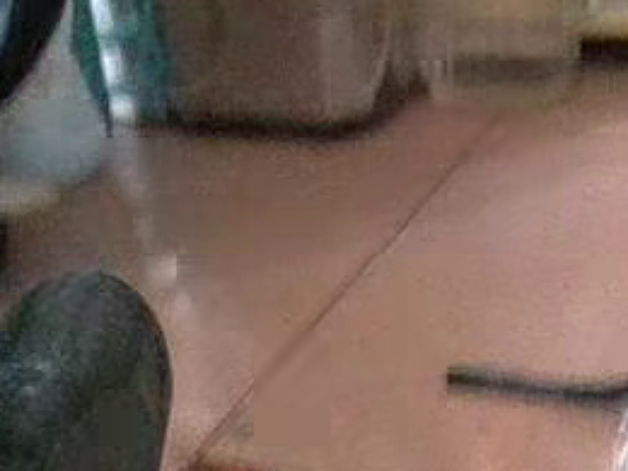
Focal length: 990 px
Question: Please report the distance between the lens and the thin dark strip at (580, 392).
Options: 2374 millimetres | 537 millimetres | 256 millimetres | 1129 millimetres
Answer: 256 millimetres

Question: Pixel (18, 158): more than 200 millimetres from the lens or not?
Options: Yes | No
Answer: Yes

Question: Is pixel (117, 131) more in the foreground than pixel (365, 276)?
Options: Yes | No
Answer: No

Question: please estimate depth for pixel (435, 382)
Options: 279 millimetres | 27 millimetres | 59 millimetres | 128 millimetres
Answer: 279 millimetres

Question: Pixel (153, 97) farther than pixel (172, 196) by?
Options: 75 millimetres | 119 millimetres | 188 millimetres
Answer: 75 millimetres

Question: Estimate the distance from the camera to pixel (134, 419).
Options: 92 millimetres | 49 millimetres
Answer: 92 millimetres

